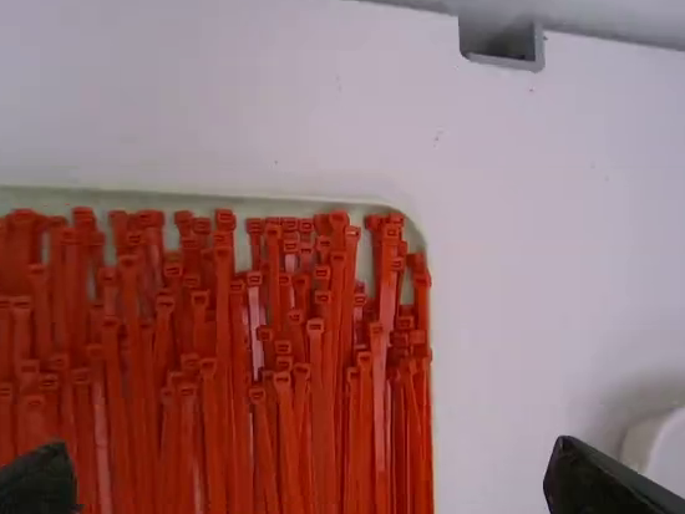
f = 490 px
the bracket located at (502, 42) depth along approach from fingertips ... 12.9 inches
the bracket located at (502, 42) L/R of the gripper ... Right
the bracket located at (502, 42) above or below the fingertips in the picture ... Above
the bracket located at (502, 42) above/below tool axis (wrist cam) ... Up 3.1 inches
